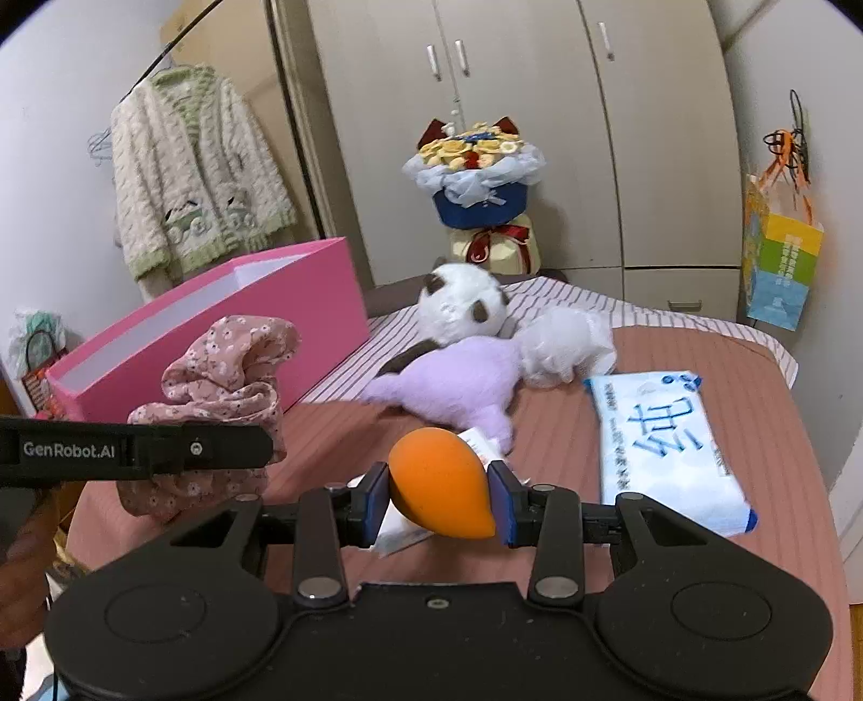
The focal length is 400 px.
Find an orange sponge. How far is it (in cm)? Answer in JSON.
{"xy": [438, 485], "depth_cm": 13.2}
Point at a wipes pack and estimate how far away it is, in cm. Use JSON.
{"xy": [657, 446], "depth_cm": 18.6}
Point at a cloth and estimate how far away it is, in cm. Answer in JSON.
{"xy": [223, 380], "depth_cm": 15.8}
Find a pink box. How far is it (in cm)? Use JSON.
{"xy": [303, 283], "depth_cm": 32.8}
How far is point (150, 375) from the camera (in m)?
0.210
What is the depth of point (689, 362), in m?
0.277
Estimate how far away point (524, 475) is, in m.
0.216
